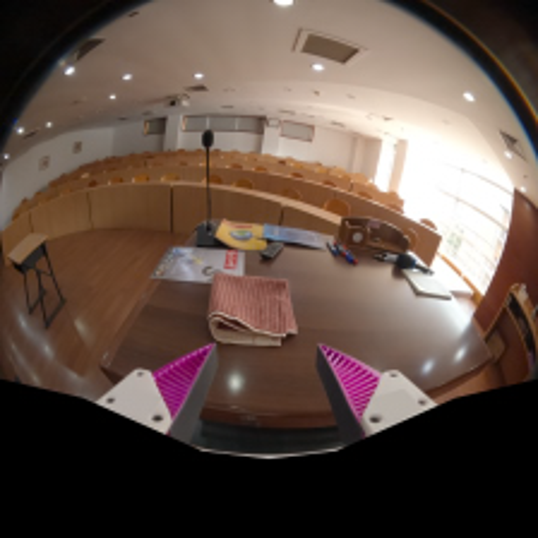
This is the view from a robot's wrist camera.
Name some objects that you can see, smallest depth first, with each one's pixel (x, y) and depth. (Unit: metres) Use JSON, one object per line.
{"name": "folded red towel", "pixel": [250, 311], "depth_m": 0.476}
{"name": "white magazine", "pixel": [200, 265], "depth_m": 0.642}
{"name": "white notebook", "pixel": [423, 284], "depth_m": 0.741}
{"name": "black remote control", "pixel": [270, 250], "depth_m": 0.764}
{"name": "black handheld microphone", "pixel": [404, 260], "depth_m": 0.853}
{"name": "yellow booklet", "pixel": [241, 236], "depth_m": 0.864}
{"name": "brown wooden desk organizer", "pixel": [361, 234], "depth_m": 0.933}
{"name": "blue booklet", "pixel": [284, 234], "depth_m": 0.954}
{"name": "wooden chair", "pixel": [339, 207], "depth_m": 2.812}
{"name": "wooden chair", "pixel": [289, 193], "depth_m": 2.912}
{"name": "wooden chair", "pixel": [246, 183], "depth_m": 3.143}

